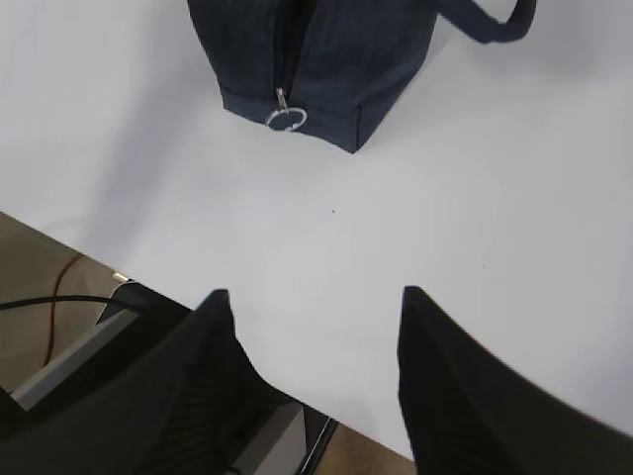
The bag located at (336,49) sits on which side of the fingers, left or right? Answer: right
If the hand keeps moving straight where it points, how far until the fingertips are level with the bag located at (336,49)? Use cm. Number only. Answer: 16.5
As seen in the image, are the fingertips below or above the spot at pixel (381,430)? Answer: above
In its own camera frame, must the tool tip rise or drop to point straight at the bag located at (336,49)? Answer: up
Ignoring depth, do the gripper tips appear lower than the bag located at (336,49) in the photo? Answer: yes
